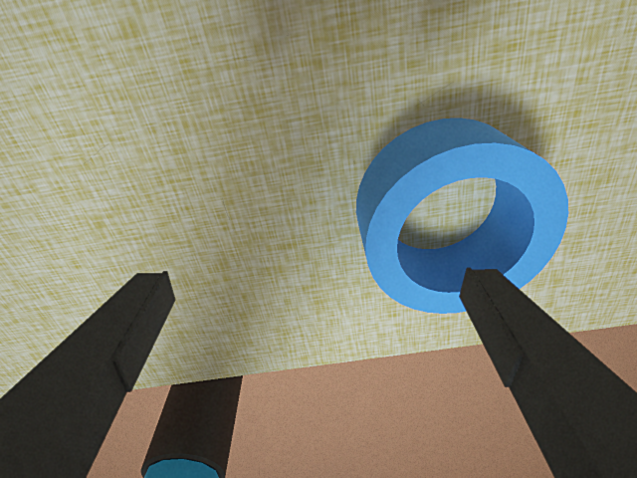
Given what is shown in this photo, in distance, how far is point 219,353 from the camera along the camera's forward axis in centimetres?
31.7

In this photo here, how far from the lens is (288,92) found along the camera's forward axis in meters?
0.204

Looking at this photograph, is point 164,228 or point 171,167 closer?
point 171,167

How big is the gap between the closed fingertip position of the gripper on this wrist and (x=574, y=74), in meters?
0.204

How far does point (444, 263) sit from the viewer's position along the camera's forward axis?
24.9 cm

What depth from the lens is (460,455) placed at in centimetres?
178.7

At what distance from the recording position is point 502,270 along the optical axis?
21.9cm

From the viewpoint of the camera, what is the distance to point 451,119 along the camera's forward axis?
0.211 metres

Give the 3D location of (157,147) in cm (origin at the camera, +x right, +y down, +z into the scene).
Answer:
(-9.7, -5.5, 21.9)

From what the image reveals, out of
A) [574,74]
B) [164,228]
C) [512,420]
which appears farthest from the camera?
[512,420]

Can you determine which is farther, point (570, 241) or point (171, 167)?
point (570, 241)

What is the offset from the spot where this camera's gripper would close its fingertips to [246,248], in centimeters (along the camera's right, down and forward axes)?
(-5.1, -0.6, 15.6)

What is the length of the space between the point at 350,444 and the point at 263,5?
188.1cm

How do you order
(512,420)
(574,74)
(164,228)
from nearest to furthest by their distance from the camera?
(574,74), (164,228), (512,420)

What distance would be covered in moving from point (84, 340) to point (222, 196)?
167 millimetres

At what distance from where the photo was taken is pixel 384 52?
194mm

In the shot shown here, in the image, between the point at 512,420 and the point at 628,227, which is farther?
the point at 512,420

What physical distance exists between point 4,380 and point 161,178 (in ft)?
0.887

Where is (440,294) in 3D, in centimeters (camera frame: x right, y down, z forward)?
(7.6, 3.4, 22.4)

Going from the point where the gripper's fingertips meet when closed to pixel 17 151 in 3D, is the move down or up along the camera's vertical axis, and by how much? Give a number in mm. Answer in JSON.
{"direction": "up", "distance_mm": 65}

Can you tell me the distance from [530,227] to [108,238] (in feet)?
0.886

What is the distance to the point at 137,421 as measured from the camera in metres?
1.562

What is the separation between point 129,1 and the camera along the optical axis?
179mm

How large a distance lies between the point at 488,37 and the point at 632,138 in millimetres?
118

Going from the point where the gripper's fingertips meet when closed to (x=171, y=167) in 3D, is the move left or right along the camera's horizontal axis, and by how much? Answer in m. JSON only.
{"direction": "left", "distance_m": 0.091}

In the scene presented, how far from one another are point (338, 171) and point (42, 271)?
0.750 feet

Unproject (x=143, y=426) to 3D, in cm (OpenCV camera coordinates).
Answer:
(-76.5, 82.2, 158.3)
